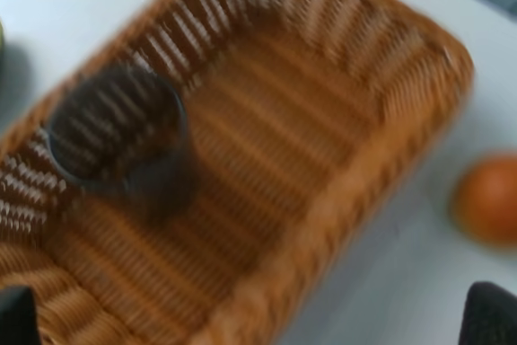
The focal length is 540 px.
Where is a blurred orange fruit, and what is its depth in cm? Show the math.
Location: (489, 199)
Edge pixels: (483, 159), (483, 241)
Span in pixels = 241 − 159 = 82 px
Real span ≈ 5.0 cm
Distance from the camera = focal length × real span ÷ span in pixels = 540 × 5.0 ÷ 82 = 32.9 cm
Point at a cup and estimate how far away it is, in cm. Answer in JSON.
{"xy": [118, 128], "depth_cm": 36.8}
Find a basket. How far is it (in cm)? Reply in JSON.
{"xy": [364, 170], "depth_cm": 31.5}
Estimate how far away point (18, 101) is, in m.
0.404
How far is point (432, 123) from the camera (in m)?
0.308
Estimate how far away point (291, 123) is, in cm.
38.2
